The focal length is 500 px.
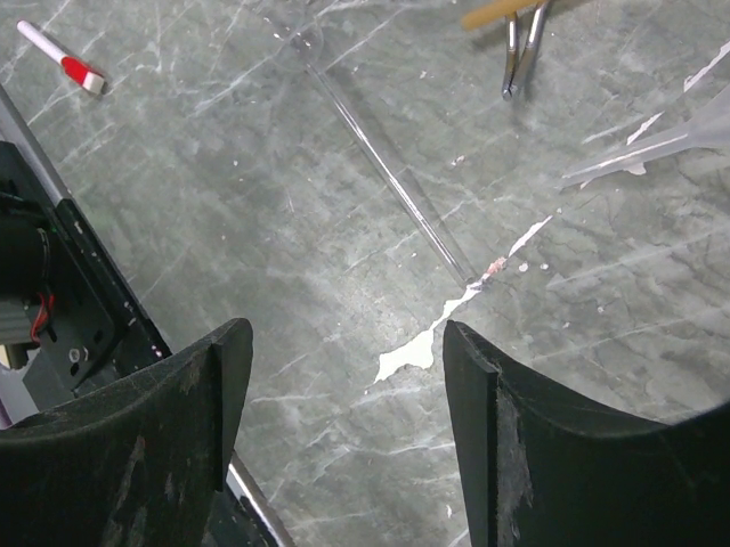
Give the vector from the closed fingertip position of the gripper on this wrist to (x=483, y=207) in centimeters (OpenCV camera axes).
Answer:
(6.0, -4.8, 8.0)

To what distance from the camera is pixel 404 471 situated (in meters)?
0.246

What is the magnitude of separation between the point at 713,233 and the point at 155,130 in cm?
31.3

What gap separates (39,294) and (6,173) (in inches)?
4.21

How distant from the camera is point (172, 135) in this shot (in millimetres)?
315

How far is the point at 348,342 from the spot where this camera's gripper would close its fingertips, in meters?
0.112

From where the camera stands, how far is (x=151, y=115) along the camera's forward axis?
12.75 inches

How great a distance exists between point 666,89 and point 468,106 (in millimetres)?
81

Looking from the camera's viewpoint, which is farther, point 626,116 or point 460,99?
point 460,99

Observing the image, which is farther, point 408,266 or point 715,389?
point 408,266

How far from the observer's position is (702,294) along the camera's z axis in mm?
191

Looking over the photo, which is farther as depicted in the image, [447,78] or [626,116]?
[447,78]

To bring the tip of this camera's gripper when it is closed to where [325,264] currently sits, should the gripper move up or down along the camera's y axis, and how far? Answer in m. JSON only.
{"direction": "up", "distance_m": 0.023}

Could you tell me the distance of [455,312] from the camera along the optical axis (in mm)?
235

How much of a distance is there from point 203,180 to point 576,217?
0.701 feet

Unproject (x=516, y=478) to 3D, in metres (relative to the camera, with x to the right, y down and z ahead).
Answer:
(0.024, 0.032, 0.078)

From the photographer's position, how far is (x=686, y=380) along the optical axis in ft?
0.636

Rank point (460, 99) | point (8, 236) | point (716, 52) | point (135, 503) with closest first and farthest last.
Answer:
point (135, 503), point (716, 52), point (460, 99), point (8, 236)

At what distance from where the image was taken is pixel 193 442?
0.103 meters

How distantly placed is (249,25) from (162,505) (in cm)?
27.6

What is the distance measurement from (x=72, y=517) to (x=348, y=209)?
210 millimetres

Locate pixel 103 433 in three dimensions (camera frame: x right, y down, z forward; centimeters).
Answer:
(-3.7, 2.2, 6.9)

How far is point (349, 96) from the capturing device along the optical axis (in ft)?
0.850

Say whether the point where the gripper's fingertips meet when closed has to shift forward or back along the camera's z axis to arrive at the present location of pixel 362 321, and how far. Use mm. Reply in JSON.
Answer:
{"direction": "forward", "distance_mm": 107}

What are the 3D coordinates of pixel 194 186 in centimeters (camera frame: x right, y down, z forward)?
(-10.6, -5.4, 30.7)

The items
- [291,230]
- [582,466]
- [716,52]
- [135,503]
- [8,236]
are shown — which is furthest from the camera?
[8,236]

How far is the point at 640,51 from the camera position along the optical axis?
0.656 feet
